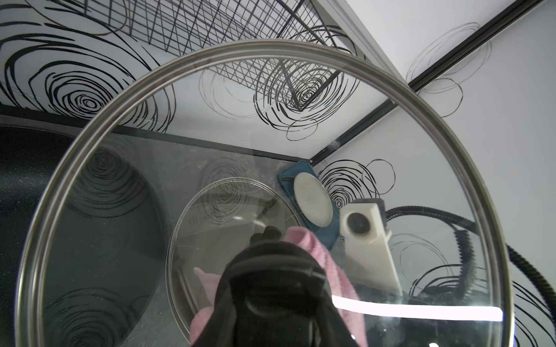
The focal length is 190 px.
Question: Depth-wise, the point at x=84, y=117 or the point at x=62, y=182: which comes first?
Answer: the point at x=62, y=182

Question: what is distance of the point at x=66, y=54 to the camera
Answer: around 317 mm

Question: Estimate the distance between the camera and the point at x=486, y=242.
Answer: around 138 mm

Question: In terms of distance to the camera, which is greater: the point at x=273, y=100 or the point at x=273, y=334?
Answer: the point at x=273, y=100

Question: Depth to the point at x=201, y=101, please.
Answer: around 474 mm

